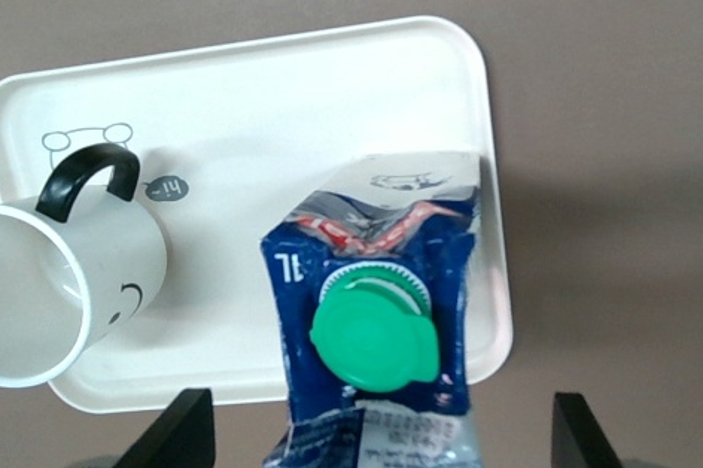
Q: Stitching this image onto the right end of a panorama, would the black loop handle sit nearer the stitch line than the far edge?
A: yes
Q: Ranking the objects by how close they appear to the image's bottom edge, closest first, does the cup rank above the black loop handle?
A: yes
